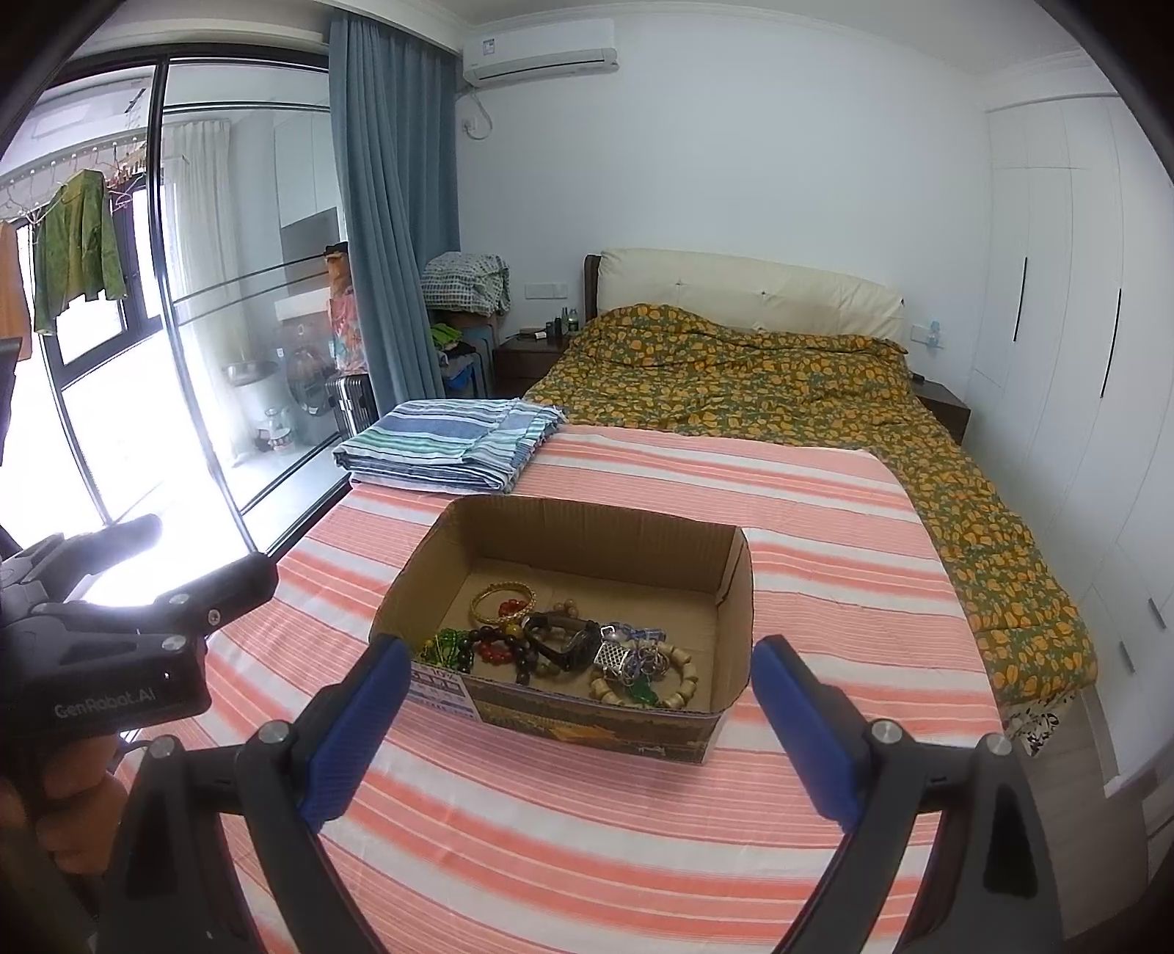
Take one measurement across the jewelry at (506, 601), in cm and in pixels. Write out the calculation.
True size ≈ 7.0 cm
Edges: (470, 612), (534, 594)
Size in pixels = √((534 − 470)² + (612 − 594)²) = 66 px
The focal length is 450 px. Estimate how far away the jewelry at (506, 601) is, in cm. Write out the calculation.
Depth = focal length × true size ÷ size in pixels = 450 × 7.0 ÷ 66 = 47.7 cm
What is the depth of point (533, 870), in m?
0.241
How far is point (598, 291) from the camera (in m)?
2.249
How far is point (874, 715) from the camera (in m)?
0.312
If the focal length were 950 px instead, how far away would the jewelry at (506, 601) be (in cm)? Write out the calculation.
Depth = focal length × true size ÷ size in pixels = 950 × 7.0 ÷ 66 = 100.8 cm
